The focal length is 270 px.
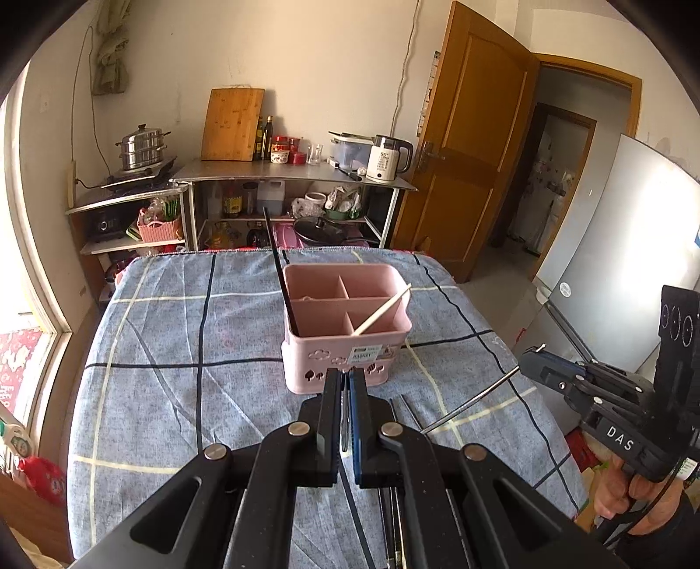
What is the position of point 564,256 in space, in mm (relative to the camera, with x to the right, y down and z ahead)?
(2221, -516, 2058)

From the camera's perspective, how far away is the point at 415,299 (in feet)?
1.81

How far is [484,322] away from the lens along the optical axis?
0.53m

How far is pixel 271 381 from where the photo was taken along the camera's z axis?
349 mm

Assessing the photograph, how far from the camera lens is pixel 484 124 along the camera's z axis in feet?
3.86

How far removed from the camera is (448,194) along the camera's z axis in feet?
4.84

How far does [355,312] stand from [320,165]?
133.1cm

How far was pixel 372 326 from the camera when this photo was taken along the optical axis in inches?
14.17

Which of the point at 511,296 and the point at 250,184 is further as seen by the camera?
the point at 511,296

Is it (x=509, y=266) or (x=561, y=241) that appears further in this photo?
(x=509, y=266)

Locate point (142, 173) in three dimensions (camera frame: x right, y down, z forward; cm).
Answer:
(-93.3, -60.8, 84.5)

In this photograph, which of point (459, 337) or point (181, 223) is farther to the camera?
point (181, 223)

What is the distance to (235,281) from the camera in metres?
0.49

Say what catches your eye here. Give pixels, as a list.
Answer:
- slim silver metal chopstick (470, 402)

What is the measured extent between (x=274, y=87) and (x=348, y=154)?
0.61 meters

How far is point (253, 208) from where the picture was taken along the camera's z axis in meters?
1.44

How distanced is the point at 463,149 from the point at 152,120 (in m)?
1.84

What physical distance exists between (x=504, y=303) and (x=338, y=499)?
225.8cm
